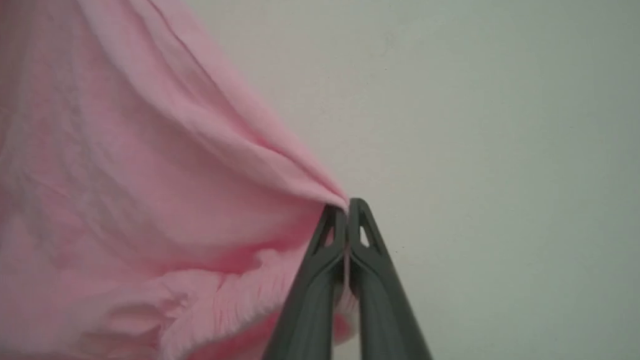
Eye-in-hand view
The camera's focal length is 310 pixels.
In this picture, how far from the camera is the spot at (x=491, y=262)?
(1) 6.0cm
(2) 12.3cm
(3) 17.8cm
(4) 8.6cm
3
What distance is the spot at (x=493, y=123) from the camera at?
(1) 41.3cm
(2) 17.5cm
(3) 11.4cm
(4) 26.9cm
2
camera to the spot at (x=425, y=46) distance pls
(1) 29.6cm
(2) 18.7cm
2
